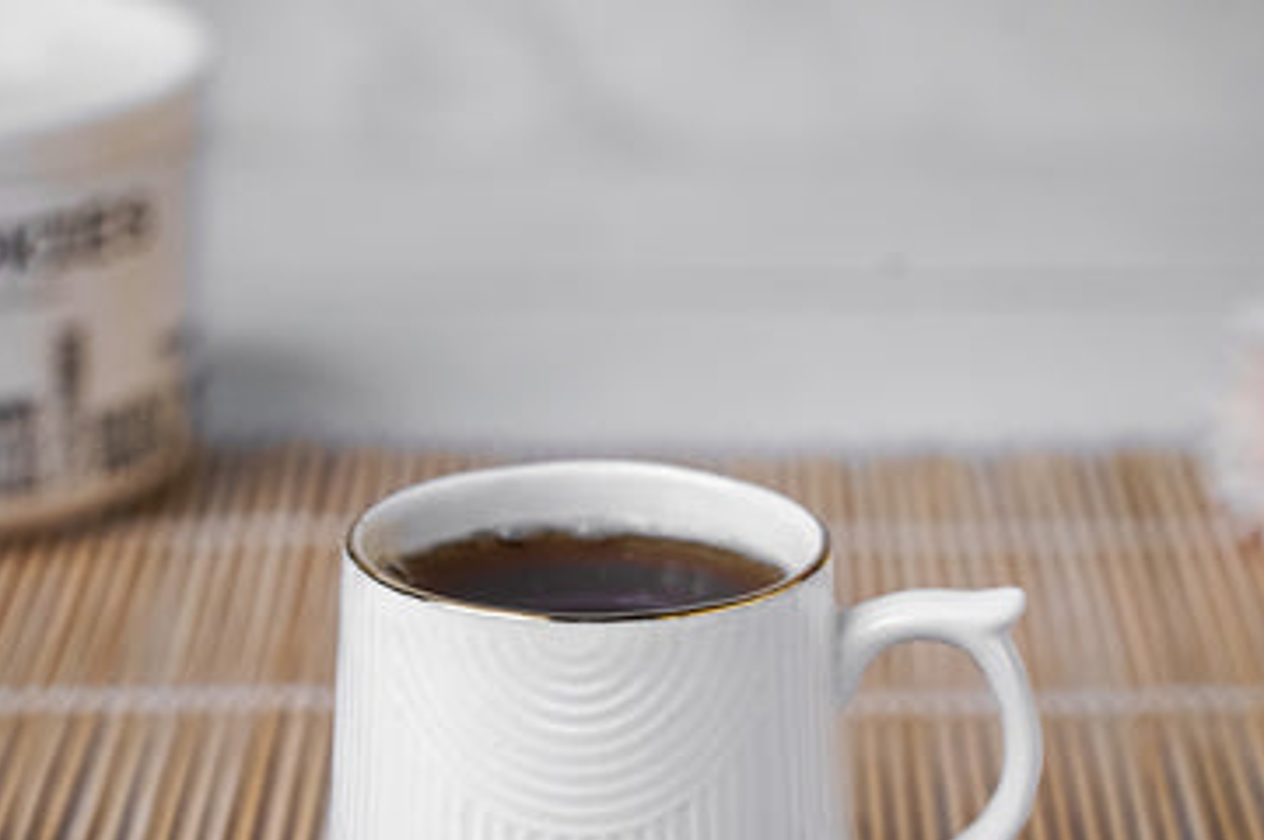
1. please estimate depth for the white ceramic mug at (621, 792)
Roughly 21.3 inches.
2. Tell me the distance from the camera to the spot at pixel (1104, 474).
It's 33.1 inches away.
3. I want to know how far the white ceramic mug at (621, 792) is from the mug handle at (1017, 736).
~2.8 inches
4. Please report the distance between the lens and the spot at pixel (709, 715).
It's about 21.3 inches away.
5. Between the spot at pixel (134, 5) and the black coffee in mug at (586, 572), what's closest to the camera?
The closer one is the black coffee in mug at (586, 572).
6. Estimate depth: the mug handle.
It's roughly 22.5 inches from the lens.
